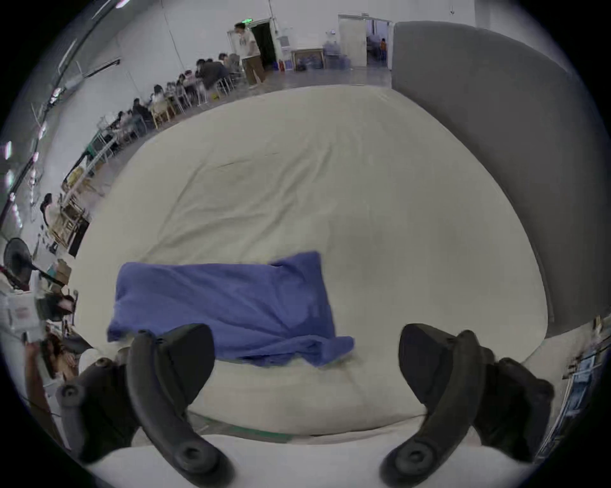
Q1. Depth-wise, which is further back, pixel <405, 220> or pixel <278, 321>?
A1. Pixel <405, 220>

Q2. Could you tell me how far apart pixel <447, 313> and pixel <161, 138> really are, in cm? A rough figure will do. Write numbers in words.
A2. One hundred sixty-five centimetres

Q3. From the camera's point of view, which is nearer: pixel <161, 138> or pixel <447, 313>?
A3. Pixel <447, 313>

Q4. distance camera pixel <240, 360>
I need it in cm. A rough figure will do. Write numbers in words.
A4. Twenty-three centimetres

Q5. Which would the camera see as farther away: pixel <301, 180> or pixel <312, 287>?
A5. Pixel <301, 180>

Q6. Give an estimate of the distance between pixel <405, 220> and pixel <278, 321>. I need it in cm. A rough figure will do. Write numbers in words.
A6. Thirty centimetres

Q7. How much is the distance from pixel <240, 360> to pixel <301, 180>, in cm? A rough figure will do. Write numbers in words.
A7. Thirty-eight centimetres

